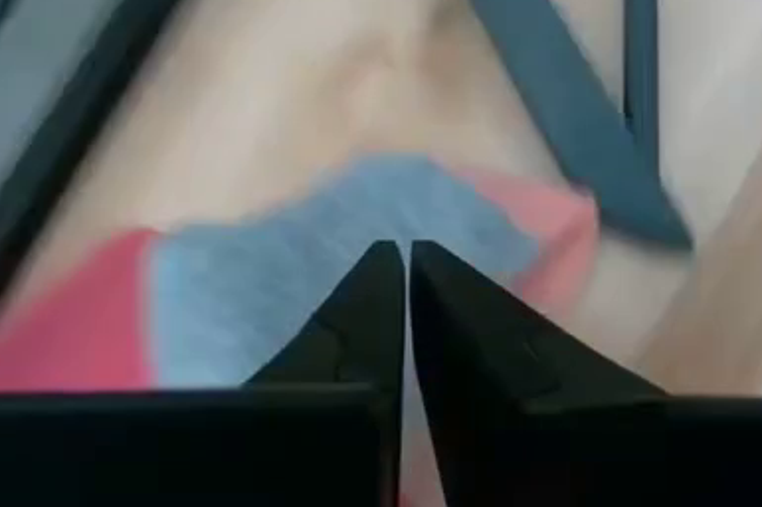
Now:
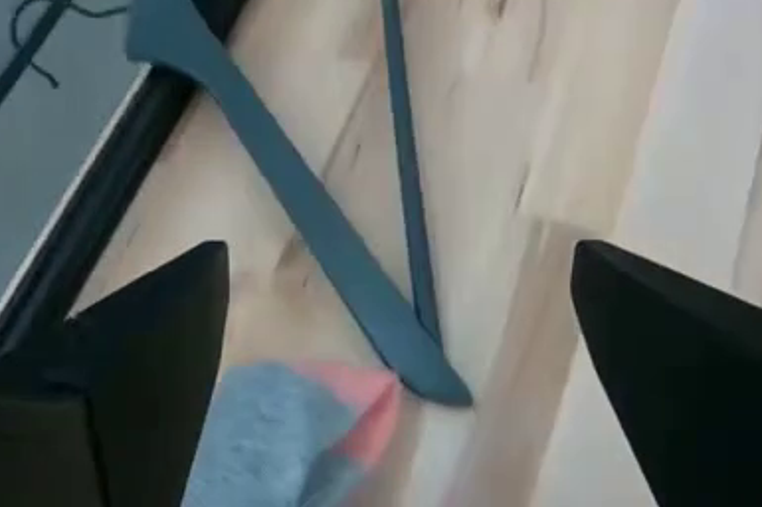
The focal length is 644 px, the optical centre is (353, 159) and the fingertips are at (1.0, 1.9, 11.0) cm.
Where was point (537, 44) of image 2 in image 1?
out of view
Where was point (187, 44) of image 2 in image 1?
out of view
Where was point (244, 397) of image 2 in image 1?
[380, 194]
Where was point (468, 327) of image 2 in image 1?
[702, 140]
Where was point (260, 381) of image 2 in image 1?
[403, 182]
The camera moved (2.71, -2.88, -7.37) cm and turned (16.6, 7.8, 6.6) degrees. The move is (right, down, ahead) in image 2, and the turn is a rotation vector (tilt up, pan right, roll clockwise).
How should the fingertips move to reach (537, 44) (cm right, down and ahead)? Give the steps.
Same point in image 1: out of view, so can't triangulate
Depth by eye: about 30.9 cm
Right of the camera = (x - centre x) * depth / focal length = (537 - 353) * 30.9 / 644 = 8.8 cm
Down from the camera = (y - centre y) * depth / focal length = (44 - 159) * 30.9 / 644 = -5.5 cm
From the fingertips = (right, down, depth) - fingertips = (8.8, -5.5, 30.9) - (1.0, 1.9, 11.0) = (7.8, -7.4, 19.9) cm
Between the fingers? no
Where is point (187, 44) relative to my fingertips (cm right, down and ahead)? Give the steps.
Same point in image 1: out of view, so can't triangulate
Depth by eye: about 33.9 cm
Right of the camera = (x - centre x) * depth / focal length = (187 - 353) * 33.9 / 644 = -8.7 cm
Down from the camera = (y - centre y) * depth / focal length = (44 - 159) * 33.9 / 644 = -6.1 cm
From the fingertips = (right, down, depth) - fingertips = (-8.7, -6.1, 33.9) - (1.0, 1.9, 11.0) = (-9.7, -8.0, 22.9) cm
Between the fingers? no
